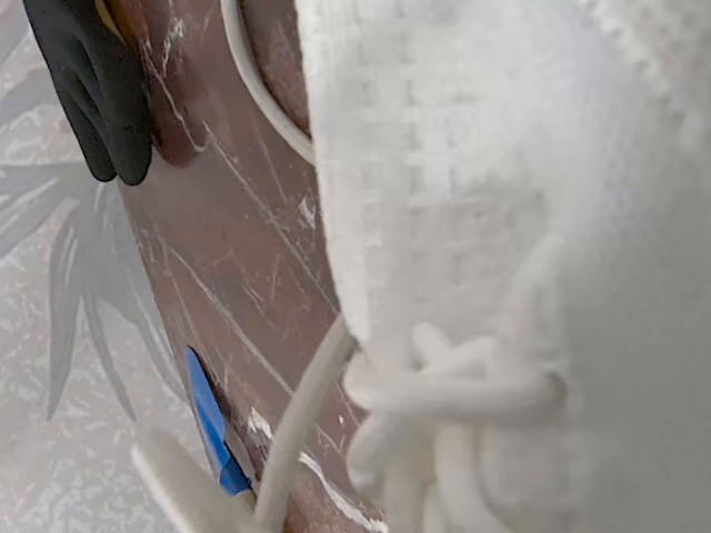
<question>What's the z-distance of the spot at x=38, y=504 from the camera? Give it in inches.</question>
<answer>24.3 inches.</answer>
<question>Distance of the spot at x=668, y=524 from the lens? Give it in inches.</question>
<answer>3.3 inches.</answer>
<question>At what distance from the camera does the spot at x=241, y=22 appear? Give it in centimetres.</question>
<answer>23.4 centimetres.</answer>
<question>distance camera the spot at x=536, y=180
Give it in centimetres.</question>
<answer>8.8 centimetres.</answer>
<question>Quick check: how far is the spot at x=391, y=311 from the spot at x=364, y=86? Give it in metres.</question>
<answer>0.031 metres.</answer>
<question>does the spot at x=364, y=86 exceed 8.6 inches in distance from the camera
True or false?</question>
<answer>False.</answer>
